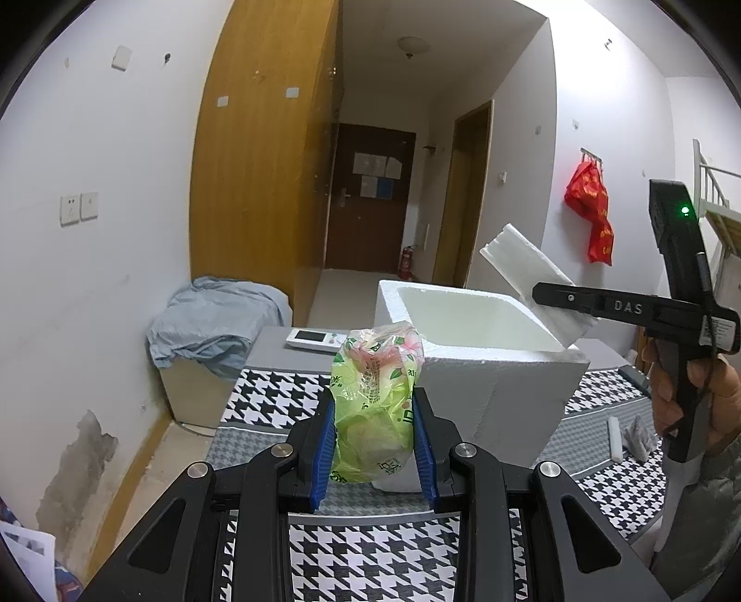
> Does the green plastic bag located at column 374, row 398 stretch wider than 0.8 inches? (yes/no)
Yes.
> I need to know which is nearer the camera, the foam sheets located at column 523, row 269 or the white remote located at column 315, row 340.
The foam sheets.
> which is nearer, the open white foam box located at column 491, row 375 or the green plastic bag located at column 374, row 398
The green plastic bag.
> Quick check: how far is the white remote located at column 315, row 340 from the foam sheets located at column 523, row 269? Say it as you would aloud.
Fourteen inches.
